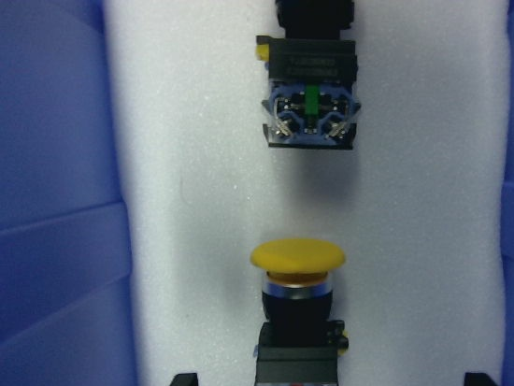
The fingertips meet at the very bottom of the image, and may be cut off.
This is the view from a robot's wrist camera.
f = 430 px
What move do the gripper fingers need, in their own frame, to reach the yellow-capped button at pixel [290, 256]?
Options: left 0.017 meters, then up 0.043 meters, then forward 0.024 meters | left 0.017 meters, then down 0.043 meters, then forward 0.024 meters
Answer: left 0.017 meters, then up 0.043 meters, then forward 0.024 meters
